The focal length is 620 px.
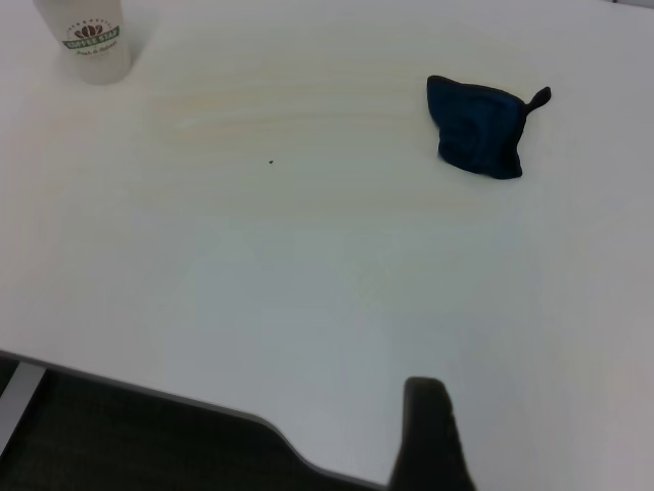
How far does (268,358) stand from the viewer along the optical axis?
1.634 feet

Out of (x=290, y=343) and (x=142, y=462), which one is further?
(x=142, y=462)

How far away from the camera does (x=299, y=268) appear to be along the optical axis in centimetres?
54.2

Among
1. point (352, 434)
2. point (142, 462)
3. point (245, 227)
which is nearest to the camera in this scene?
point (352, 434)

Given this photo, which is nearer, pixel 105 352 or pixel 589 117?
pixel 105 352

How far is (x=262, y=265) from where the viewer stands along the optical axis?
0.544 m

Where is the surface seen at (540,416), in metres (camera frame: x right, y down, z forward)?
(0.164, 0.124, 0.470)

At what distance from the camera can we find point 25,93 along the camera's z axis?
66.0 centimetres

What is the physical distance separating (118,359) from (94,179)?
0.192m

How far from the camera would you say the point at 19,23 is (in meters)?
0.722

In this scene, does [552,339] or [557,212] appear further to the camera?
[557,212]

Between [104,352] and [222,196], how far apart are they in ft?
0.575

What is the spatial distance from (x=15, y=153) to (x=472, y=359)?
0.473 m

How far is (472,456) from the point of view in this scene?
1.493ft

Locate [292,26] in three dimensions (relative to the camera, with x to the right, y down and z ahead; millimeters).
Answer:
(-33, -256, 713)

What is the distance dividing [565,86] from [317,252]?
327 mm

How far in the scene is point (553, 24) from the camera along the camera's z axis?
707mm

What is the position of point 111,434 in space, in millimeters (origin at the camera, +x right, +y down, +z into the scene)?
(-372, 326, 1115)

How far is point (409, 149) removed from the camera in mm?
612

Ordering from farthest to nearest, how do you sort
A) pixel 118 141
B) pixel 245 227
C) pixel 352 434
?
pixel 118 141 > pixel 245 227 > pixel 352 434

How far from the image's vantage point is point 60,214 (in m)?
0.577
